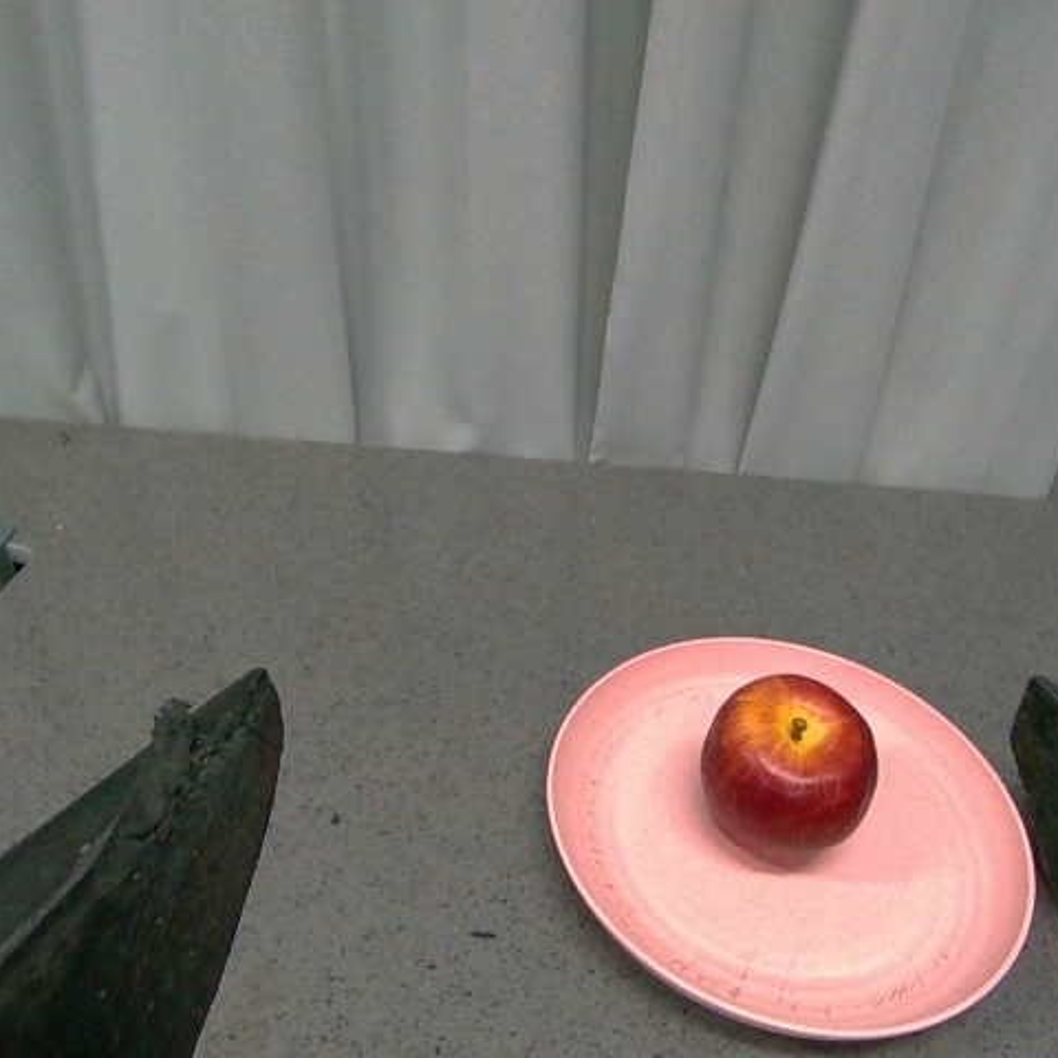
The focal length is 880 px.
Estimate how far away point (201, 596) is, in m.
0.570
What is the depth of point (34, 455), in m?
0.714
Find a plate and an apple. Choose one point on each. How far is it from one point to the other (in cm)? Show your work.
Plate: at (876, 942), depth ≈ 38.2 cm
Apple: at (787, 748), depth ≈ 38.4 cm
Gap in the image plane ≈ 9.3 cm
Depth gap = 38.4 − 38.2 = 0.2 cm
Distance = √(gap in the image plane² + depth gap²) = √(9.3² + 0.2²) = 9.3 cm
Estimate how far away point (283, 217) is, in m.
0.659
